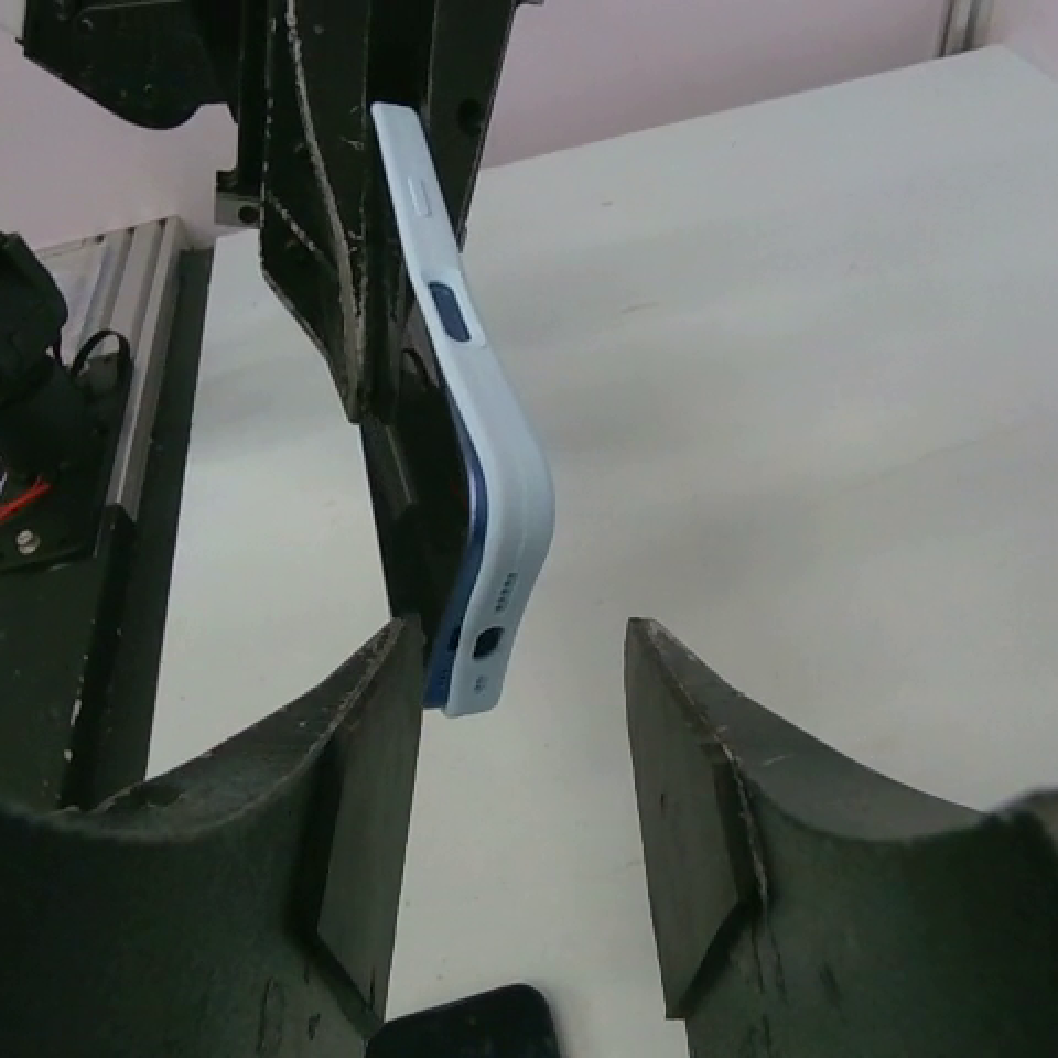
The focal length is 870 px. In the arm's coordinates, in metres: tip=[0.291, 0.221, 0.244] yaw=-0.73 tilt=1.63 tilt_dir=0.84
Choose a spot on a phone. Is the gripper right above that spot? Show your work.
Phone: pixel (508, 468)
Spot straight below the gripper: (609, 989)
Gap right in the image ~ 0.000 m
Gap up in the image ~ 0.018 m
Image right, in the arm's axes = (cos(yaw), sin(yaw)) = (cos(-0.73), sin(-0.73)) = (0.745, -0.667)
Image up, in the arm's axes = (-sin(yaw), cos(yaw)) = (0.667, 0.745)
Move = gap right * image right + gap up * image up = 0.000 * (0.745, -0.667) + 0.018 * (0.667, 0.745) = (0.012, 0.013) m
Goal = tip + move = (0.291, 0.221) + (0.012, 0.013) = (0.303, 0.234) m
Length of the move = sqrt(0.012**2 + 0.013**2) = 0.018 m
Lined up (within 0.02 m)? 0.018 < 0.02, so yes
